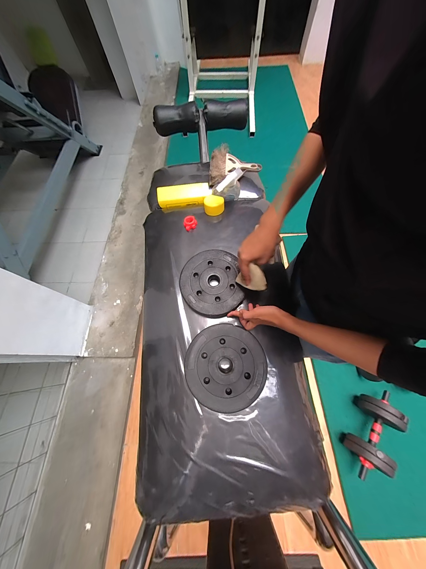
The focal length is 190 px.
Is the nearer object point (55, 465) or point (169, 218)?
point (169, 218)

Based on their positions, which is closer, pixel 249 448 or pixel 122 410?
pixel 249 448

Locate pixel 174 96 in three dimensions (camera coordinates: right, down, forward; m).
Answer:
(-0.412, -2.011, 2.038)

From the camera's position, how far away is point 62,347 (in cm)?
93.0

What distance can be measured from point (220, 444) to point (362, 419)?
94.0 cm

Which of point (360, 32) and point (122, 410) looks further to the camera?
point (122, 410)

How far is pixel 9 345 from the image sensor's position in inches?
27.79

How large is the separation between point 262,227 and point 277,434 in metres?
0.464

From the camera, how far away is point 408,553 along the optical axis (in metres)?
0.797

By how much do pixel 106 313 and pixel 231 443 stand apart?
3.269 feet

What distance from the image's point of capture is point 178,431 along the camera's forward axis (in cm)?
44.0

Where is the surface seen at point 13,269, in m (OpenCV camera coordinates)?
(-1.273, -0.093, 1.213)

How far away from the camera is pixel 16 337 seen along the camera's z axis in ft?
2.399

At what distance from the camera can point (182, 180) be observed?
0.798 meters

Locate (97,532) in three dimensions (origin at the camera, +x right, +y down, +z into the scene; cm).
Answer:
(-48.2, 103.3, 79.5)

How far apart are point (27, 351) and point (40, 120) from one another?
183.0 cm

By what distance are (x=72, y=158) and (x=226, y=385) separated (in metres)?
2.475

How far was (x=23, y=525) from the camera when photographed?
0.802 metres

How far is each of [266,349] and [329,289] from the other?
0.753 feet

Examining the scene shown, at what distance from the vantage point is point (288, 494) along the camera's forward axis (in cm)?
42.8

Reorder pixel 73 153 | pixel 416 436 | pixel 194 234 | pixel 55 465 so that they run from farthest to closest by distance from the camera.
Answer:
pixel 73 153
pixel 416 436
pixel 55 465
pixel 194 234

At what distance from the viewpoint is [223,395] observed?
42.6 centimetres

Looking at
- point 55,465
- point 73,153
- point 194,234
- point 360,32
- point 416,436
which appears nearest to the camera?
point 360,32
